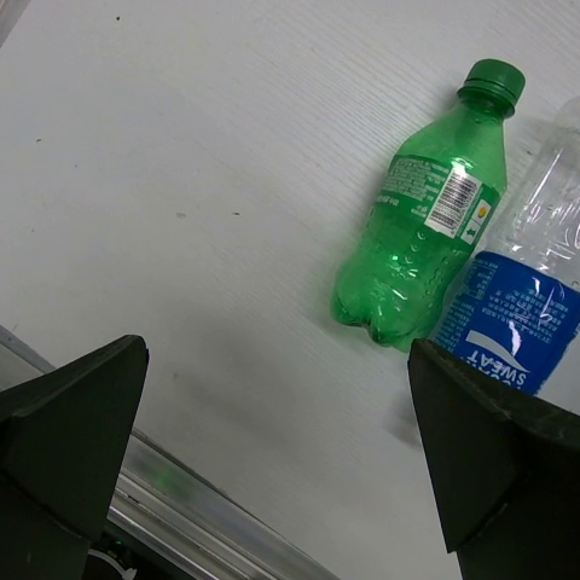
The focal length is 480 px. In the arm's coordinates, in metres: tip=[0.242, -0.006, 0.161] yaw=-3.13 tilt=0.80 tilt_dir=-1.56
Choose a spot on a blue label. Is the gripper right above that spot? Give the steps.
Blue label: pixel (511, 323)
Where the gripper would land: (287, 300)
Error right in the image ~ 0.116 m
Error up in the image ~ -0.005 m
Image right, in the arm's axes = (cos(yaw), sin(yaw)) = (cos(-3.13), sin(-3.13)) = (-1.000, -0.012)
Image up, in the arm's axes = (-sin(yaw), cos(yaw)) = (0.012, -1.000)
Move = error right * image right + error up * image up = 0.116 * (-1.000, -0.012) + (-0.005) * (0.012, -1.000) = (-0.116, 0.004) m
Goal = tip + move = (0.242, -0.006) + (-0.116, 0.004) = (0.126, -0.002) m
Distance to move = sqrt((-0.116)**2 + 0.004**2) = 0.116 m
Lined up (within 0.02 m)? 0.116 >= 0.02, so no
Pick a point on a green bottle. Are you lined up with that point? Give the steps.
Green bottle: pixel (444, 184)
Where the gripper would land: (287, 300)
Error right in the image ~ 0.078 m
Error up in the image ~ 0.063 m
Image right, in the arm's axes = (cos(yaw), sin(yaw)) = (cos(-3.13), sin(-3.13)) = (-1.000, -0.012)
Image up, in the arm's axes = (-sin(yaw), cos(yaw)) = (0.012, -1.000)
Move = error right * image right + error up * image up = 0.078 * (-1.000, -0.012) + 0.063 * (0.012, -1.000) = (-0.077, -0.064) m
Goal = tip + move = (0.242, -0.006) + (-0.077, -0.064) = (0.165, -0.070) m
Distance to move = sqrt((-0.077)**2 + (-0.064)**2) = 0.100 m
Lined up (within 0.02 m)? 0.100 >= 0.02, so no
